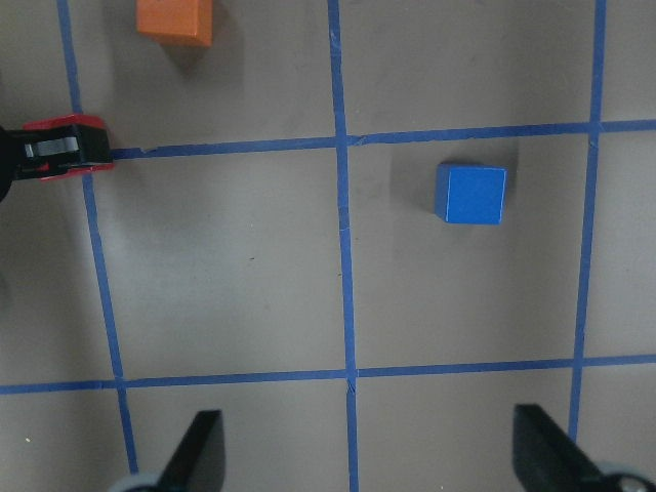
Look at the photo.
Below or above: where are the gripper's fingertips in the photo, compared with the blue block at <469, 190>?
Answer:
Below
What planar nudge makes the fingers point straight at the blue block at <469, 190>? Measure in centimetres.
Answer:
Right 10.7 cm, up 8.3 cm
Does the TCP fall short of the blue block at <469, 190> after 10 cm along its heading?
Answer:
Yes
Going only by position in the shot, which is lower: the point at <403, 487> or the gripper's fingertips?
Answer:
The point at <403, 487>
